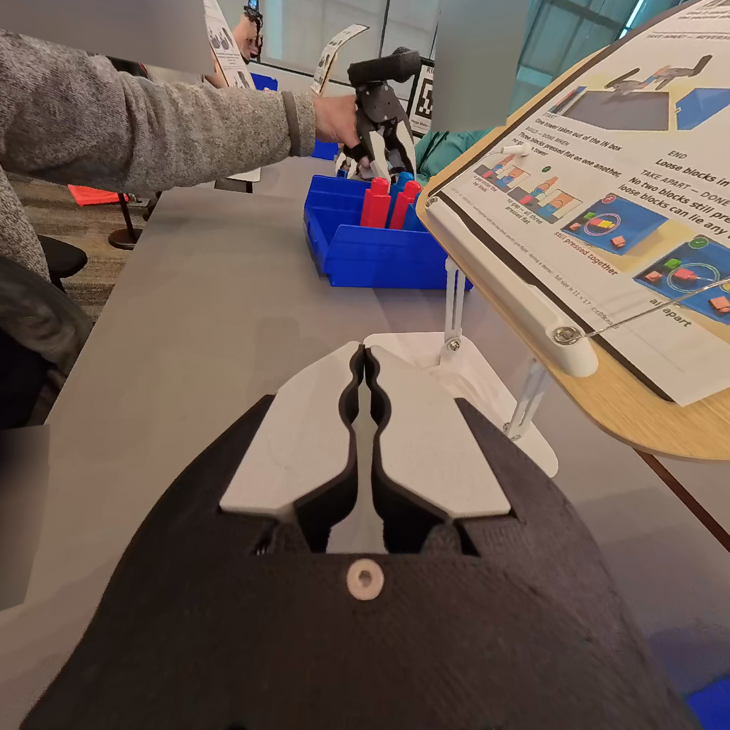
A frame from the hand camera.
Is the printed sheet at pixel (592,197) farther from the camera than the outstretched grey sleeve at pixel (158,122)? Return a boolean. false
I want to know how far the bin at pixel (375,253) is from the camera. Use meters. Close to 0.451m.
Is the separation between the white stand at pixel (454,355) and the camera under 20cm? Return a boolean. false
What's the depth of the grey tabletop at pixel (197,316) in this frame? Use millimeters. 375mm.
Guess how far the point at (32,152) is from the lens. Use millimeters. 353mm or so.
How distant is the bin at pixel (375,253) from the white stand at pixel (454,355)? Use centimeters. ~18.9cm
